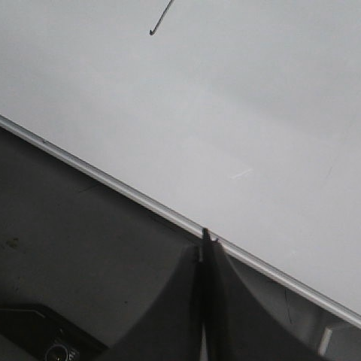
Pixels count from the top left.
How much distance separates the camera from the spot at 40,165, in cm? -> 130.4cm
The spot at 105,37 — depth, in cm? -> 42.3cm
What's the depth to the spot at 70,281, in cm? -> 115.3cm
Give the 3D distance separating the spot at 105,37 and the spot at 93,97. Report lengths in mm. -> 77mm
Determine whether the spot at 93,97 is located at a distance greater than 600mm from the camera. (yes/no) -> No
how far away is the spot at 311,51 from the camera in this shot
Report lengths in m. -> 0.338m
